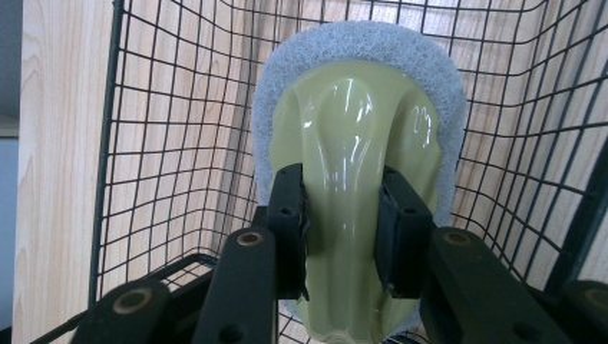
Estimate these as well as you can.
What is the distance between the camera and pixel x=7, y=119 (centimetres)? 113.7 cm
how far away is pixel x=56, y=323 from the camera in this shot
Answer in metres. 0.274 m
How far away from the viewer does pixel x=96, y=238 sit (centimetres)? 12.1 cm
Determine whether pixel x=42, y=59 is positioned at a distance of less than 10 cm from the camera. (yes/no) no
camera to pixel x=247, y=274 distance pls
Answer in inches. 2.4 in
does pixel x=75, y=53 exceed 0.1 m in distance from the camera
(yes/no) yes
